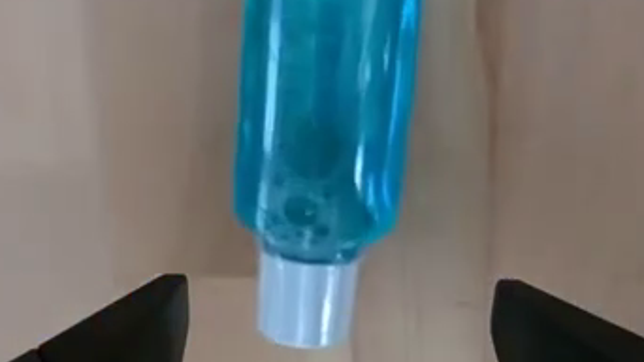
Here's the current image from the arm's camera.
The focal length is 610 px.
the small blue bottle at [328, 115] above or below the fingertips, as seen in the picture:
above
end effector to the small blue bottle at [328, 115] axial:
1.7 centimeters
